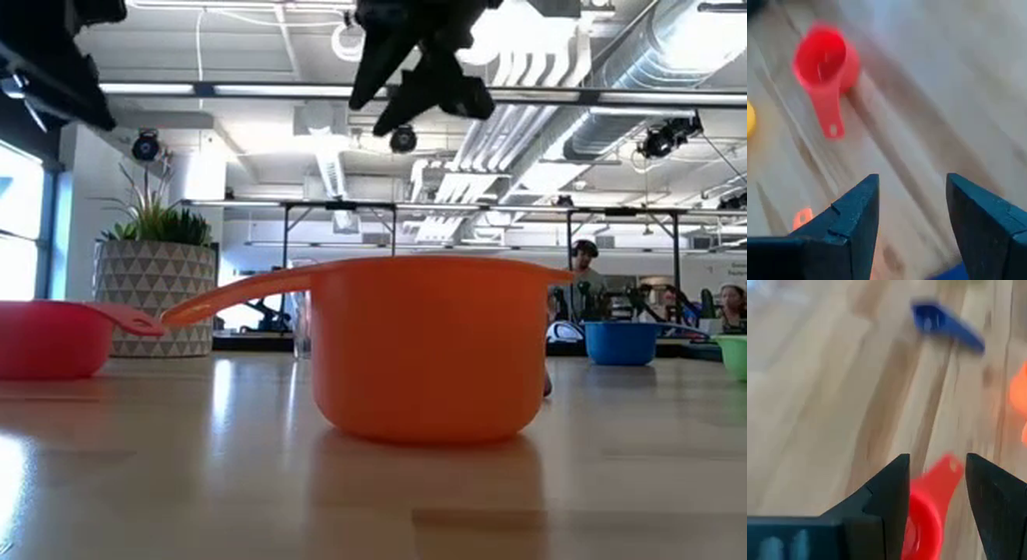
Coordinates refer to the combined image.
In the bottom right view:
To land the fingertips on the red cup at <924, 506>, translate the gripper 0.4 centimetres left, 10.3 centimetres down and 10.3 centimetres forward.
